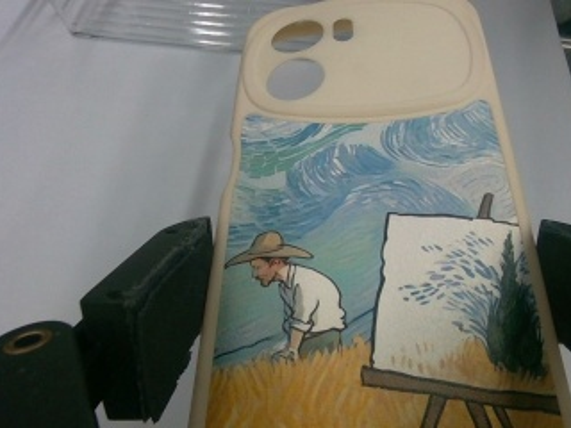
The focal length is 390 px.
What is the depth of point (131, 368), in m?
0.060
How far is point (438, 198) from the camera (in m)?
0.088
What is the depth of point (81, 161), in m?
0.232
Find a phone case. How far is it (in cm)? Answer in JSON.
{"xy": [377, 327], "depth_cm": 7.6}
